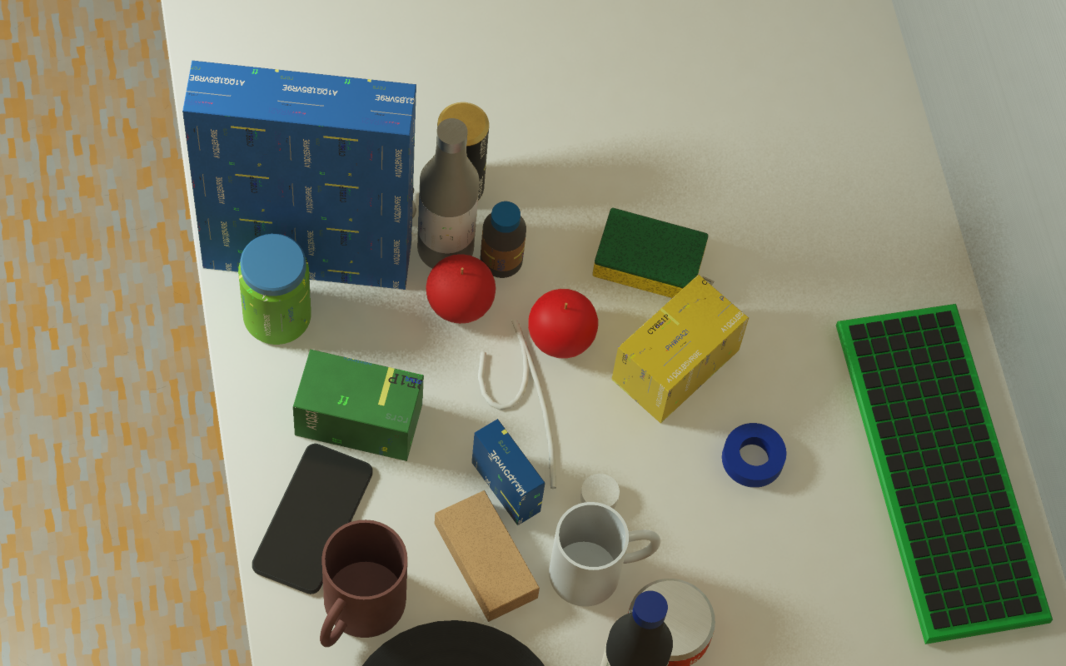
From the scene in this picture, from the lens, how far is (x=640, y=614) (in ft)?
6.96

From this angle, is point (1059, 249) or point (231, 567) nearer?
point (1059, 249)

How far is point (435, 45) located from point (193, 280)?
2.418 ft

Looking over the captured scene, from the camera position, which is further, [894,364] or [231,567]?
[231,567]

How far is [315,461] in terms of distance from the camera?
7.912 feet

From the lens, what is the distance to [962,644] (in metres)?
2.37

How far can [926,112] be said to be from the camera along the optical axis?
2.65m

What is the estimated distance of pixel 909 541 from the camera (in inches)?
94.67

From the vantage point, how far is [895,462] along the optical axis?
2.44 m

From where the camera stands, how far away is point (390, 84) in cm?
226.6

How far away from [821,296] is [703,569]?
340 millimetres

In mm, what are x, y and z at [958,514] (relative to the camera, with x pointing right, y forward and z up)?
(429, 2421, -183)

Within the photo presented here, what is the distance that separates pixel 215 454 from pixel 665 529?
915 mm

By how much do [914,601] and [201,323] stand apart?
1.21 meters

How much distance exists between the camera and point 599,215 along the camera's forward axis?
8.435 feet

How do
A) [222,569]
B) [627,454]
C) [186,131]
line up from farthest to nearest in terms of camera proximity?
[222,569], [627,454], [186,131]

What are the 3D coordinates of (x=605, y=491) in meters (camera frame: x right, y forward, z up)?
(0.072, 2.407, -0.159)
